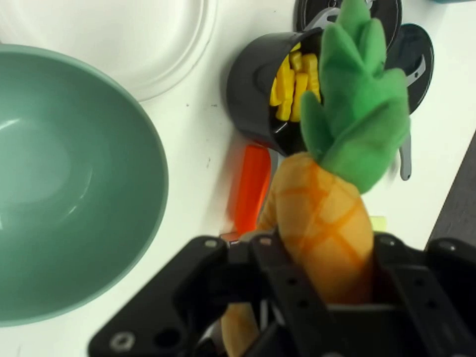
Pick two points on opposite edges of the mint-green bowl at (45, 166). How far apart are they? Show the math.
Real size ≈ 16.5 cm
Opposite edges: (44, 49), (44, 319)
Apparent size = 319 − 49 = 270 px
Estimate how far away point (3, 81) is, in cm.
23.0
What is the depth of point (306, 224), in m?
0.123
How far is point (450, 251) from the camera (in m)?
0.121
